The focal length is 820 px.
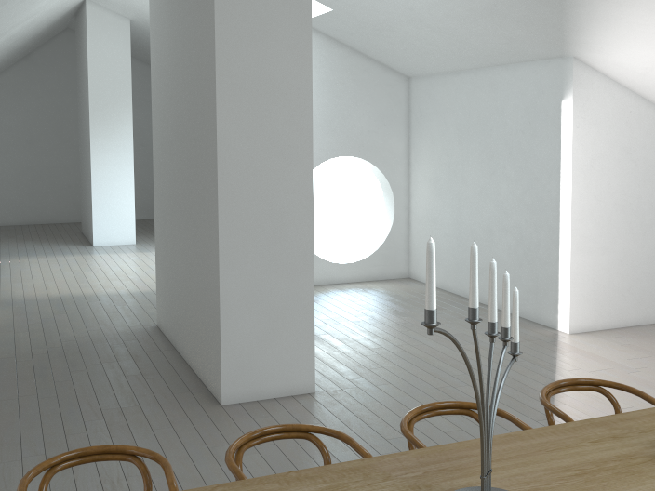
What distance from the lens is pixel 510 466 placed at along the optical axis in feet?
9.19

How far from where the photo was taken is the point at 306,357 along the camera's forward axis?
6.13m

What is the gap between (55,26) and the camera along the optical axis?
15.0m

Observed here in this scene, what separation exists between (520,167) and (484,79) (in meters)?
1.18

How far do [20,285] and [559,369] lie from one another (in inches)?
278

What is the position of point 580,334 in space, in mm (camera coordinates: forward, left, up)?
(7785, -2394, -841)

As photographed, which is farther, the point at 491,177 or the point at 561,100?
the point at 491,177

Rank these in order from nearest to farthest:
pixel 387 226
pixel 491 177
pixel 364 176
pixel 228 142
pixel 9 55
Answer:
pixel 228 142
pixel 491 177
pixel 387 226
pixel 9 55
pixel 364 176

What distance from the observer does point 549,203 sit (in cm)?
794

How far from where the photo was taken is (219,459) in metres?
4.97

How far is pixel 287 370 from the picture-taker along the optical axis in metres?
6.09

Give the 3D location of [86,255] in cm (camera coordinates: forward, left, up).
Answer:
(1320, 380, -14)

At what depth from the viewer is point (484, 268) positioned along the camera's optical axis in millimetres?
9137

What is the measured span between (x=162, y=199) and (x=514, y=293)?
18.3 ft

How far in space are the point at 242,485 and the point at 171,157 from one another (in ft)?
16.2

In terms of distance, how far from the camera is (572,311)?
25.5ft

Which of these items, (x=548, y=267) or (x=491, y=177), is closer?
(x=548, y=267)

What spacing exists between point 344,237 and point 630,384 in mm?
9099

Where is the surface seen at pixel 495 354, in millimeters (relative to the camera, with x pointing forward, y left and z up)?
(7125, -1450, -941)

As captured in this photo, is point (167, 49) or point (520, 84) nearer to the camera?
point (167, 49)

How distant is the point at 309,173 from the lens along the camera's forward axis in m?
5.96

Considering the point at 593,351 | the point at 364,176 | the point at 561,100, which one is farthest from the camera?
the point at 364,176

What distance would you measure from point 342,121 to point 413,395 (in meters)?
4.99
